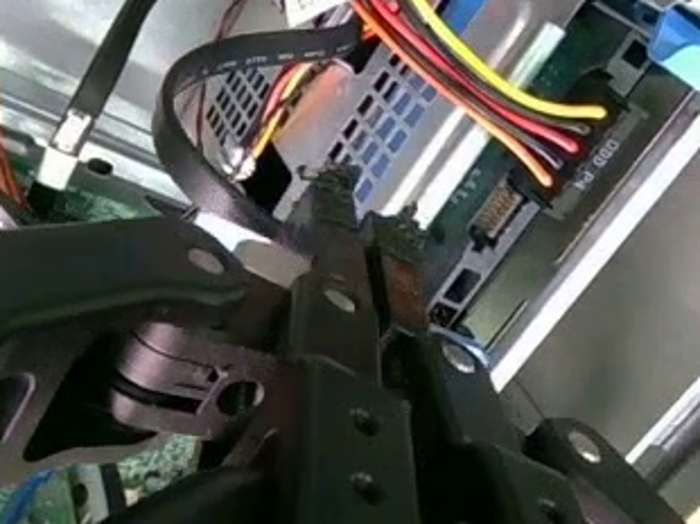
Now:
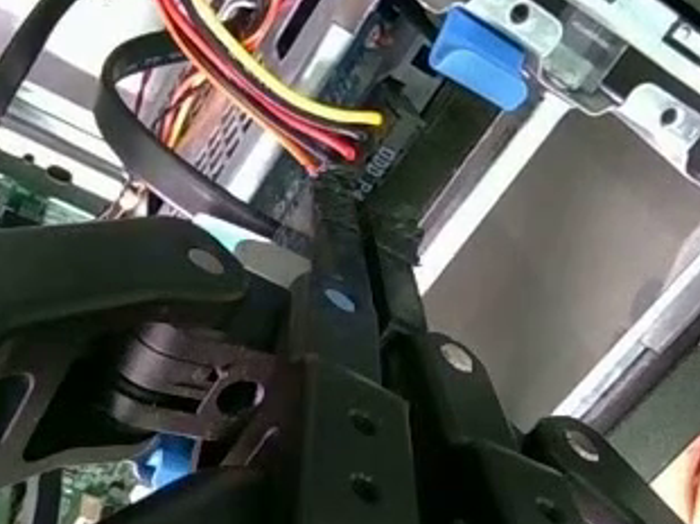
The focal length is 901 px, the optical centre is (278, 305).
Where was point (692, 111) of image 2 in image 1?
out of view
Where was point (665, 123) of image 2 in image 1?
out of view
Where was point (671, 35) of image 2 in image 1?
out of view
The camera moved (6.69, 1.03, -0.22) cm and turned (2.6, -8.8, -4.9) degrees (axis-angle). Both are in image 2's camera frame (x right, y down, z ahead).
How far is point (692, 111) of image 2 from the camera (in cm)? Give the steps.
In image 1: out of view, so can't triangulate
Estimated depth ≈ 15.8 cm
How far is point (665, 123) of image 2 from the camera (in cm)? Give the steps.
In image 1: out of view, so can't triangulate
Estimated depth ≈ 15.9 cm
